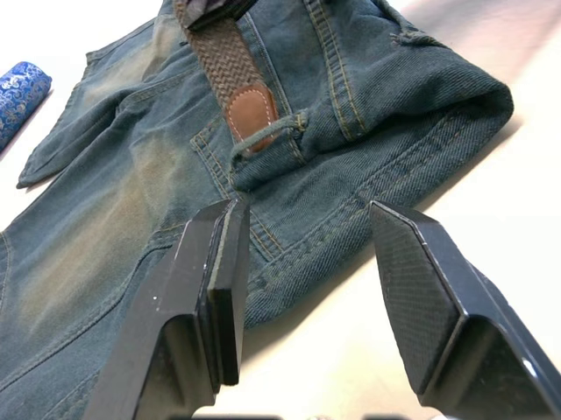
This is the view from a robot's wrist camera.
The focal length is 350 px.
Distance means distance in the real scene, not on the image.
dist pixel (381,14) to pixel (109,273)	9.1 in
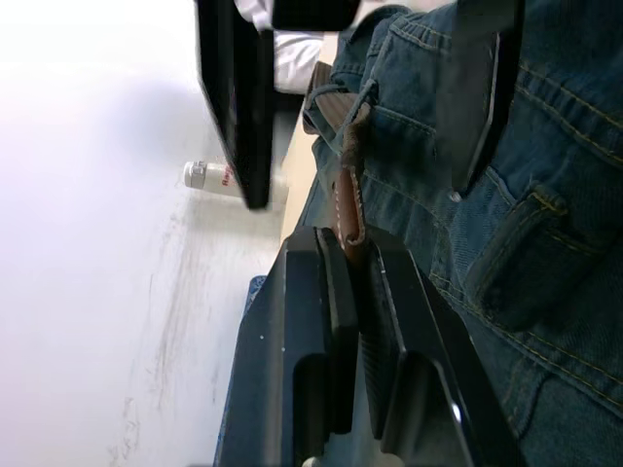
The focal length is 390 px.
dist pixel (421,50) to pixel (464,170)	6.0 in
